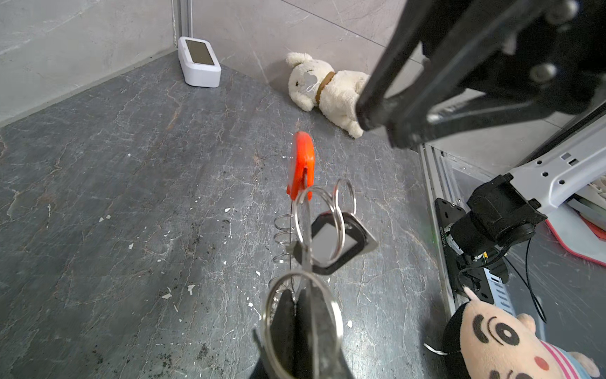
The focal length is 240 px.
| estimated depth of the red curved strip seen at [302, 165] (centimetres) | 10.2 |
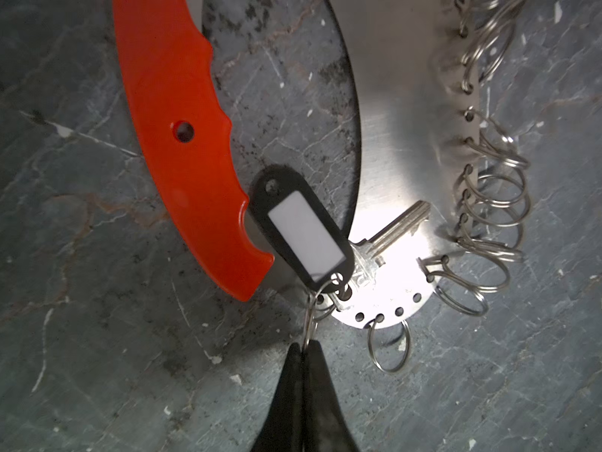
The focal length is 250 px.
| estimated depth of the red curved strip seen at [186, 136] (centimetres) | 8.6 |
